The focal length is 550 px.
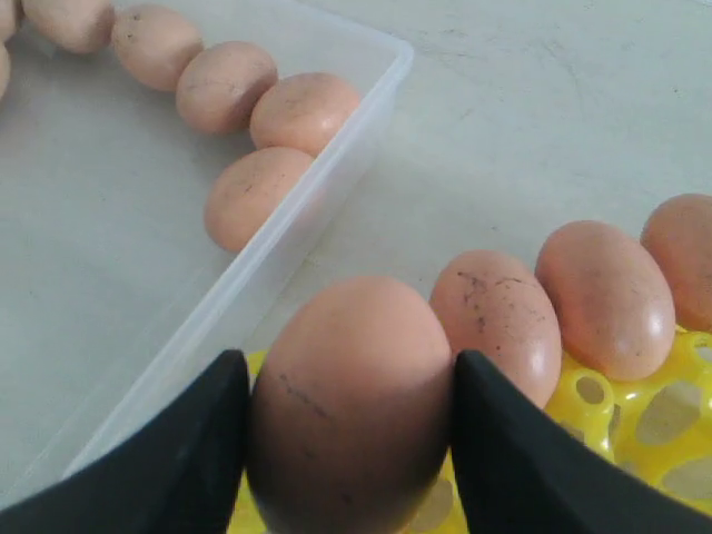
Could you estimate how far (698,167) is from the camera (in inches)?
12.07

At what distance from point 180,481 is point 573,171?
277mm

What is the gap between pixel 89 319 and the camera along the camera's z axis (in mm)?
237

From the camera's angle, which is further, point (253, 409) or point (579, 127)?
point (579, 127)

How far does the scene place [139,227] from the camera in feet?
0.87

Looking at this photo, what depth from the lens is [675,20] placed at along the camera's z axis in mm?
386

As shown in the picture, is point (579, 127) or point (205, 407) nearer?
point (205, 407)

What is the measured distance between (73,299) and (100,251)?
26 millimetres

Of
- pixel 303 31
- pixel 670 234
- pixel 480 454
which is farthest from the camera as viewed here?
pixel 303 31

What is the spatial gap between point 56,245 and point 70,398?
7.8 centimetres

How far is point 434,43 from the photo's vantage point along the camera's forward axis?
14.15 inches

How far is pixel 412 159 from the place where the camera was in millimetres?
301

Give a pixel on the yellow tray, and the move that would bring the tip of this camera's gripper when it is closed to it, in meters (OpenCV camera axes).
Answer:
(656,417), offset (0.111, 0.032, 0.082)

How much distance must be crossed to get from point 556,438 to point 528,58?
320mm

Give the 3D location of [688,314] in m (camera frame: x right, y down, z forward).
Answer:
(0.117, 0.025, 0.194)

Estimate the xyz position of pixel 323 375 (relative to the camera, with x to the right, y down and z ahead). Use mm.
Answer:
(-5, 23, 95)

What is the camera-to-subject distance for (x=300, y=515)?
94 millimetres

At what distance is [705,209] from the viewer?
0.20 m
